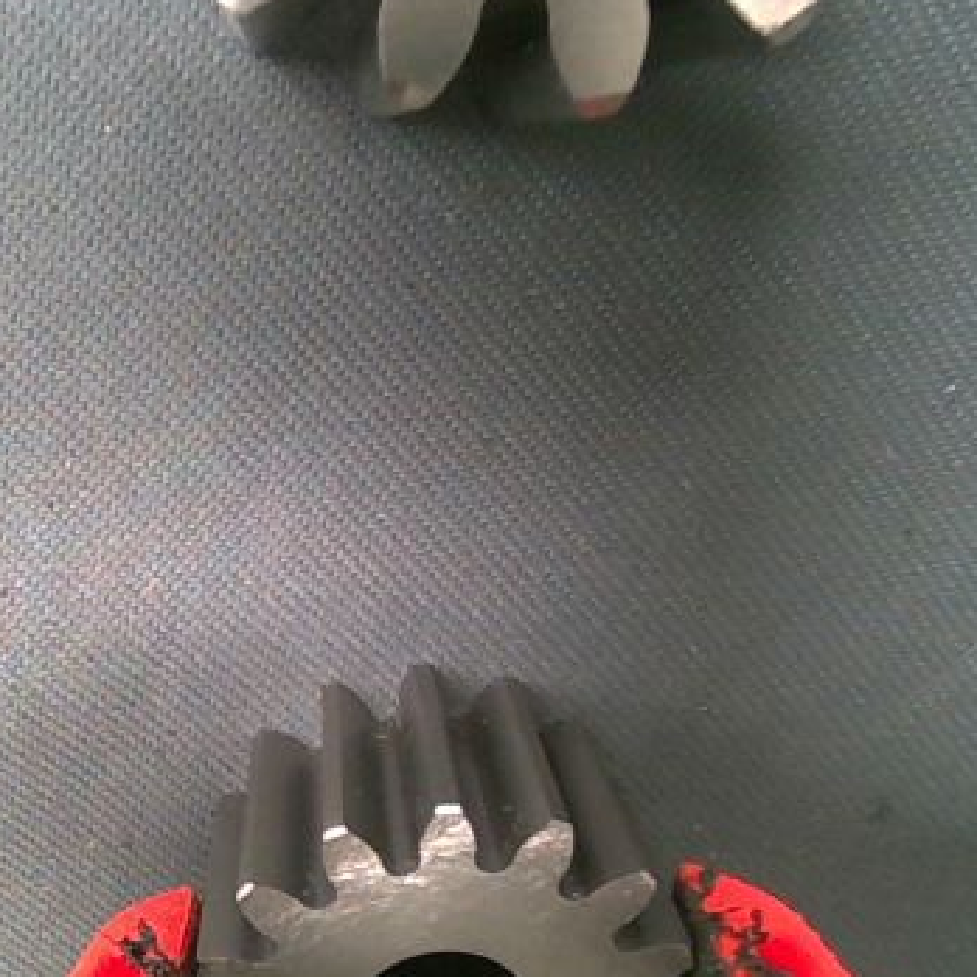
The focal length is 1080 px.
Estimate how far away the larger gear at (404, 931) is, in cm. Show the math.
True size ≈ 3.7 cm
Edge pixels: (203, 926), (683, 939)
Size in the image = √((683 − 203)² + (939 − 926)²) = 480 px
Distance from the camera = focal length × true size ÷ size in the image = 1080 × 3.7 ÷ 480 = 8.3 cm
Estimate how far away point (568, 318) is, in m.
0.094
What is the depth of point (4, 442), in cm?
9.7
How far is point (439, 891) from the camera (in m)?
0.079
